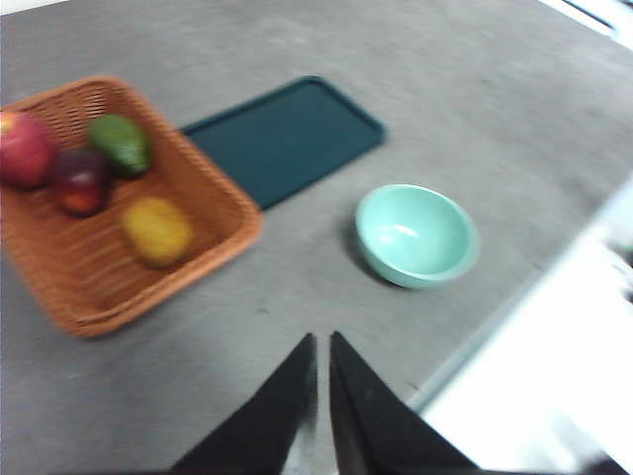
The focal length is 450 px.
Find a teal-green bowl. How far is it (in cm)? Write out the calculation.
Location: (415, 237)
Opposite edges: (417, 186), (417, 289)
Size in the image = 289 - 186 = 103 px
Actual size: about 11.3 cm
Distance = focal length * actual size / size in the image = 450 * 11.3 / 103 = 49.4 cm
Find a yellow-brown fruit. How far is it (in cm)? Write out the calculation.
Location: (156, 231)
Opposite edges: (139, 200), (178, 259)
Size in the image = sqrt((178 - 139)^2 + (259 - 200)^2) = 71 px
Actual size: about 6.8 cm
Distance = focal length * actual size / size in the image = 450 * 6.8 / 71 = 43.1 cm
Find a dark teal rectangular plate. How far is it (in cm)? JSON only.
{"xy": [285, 139], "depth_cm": 58.7}
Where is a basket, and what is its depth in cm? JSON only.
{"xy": [229, 237], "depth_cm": 45.1}
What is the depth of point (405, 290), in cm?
47.8
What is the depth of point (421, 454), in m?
0.070
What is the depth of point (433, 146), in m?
0.620
